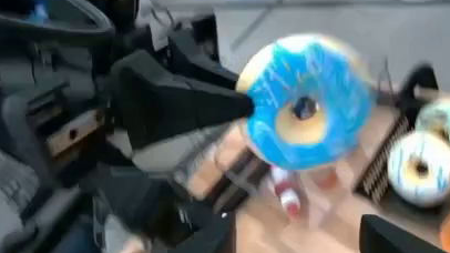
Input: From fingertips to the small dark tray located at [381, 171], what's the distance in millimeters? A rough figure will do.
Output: 377 millimeters
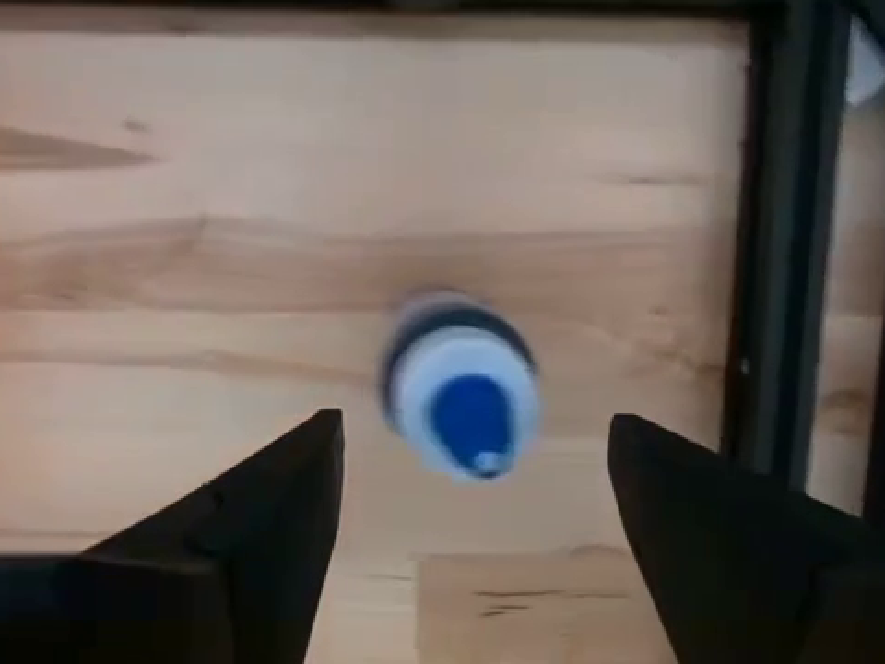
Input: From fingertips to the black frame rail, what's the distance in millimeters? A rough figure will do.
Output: 137 millimeters
